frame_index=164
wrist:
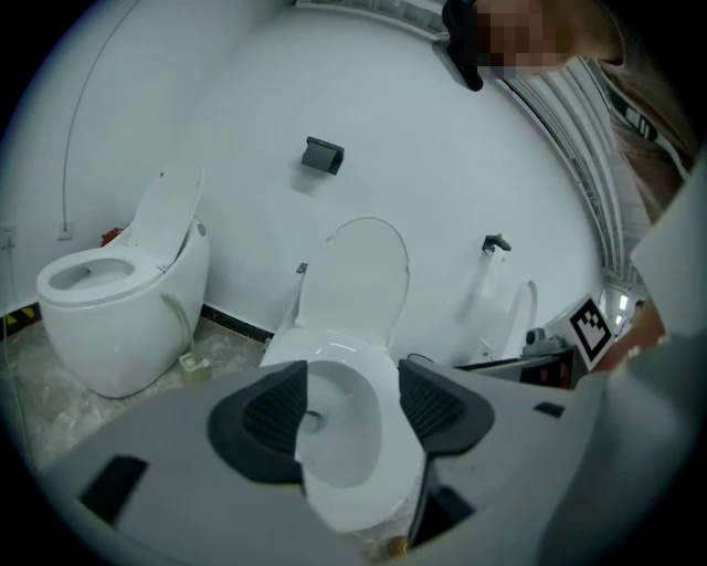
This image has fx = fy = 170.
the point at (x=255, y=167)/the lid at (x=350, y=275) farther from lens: the point at (x=255, y=167)
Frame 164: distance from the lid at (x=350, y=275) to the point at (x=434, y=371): 19.0 inches
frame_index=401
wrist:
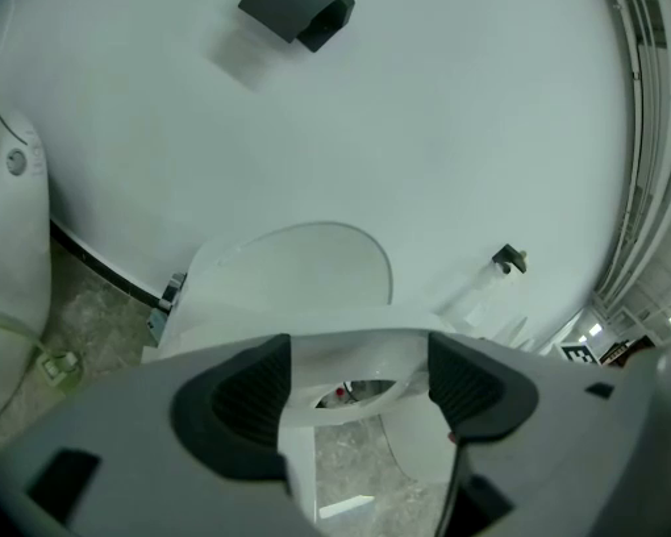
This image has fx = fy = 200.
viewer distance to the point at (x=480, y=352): 2.5 inches
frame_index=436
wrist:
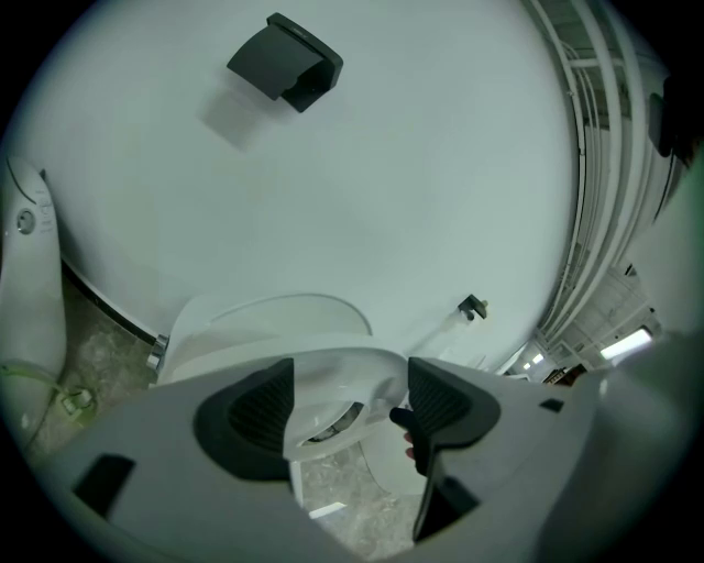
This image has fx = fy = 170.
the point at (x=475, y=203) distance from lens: 18.2 inches
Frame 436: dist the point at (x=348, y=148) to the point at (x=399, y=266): 14.3 inches
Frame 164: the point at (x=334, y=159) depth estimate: 26.5 inches
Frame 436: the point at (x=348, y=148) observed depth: 12.2 inches
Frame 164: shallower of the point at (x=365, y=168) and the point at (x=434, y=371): the point at (x=434, y=371)
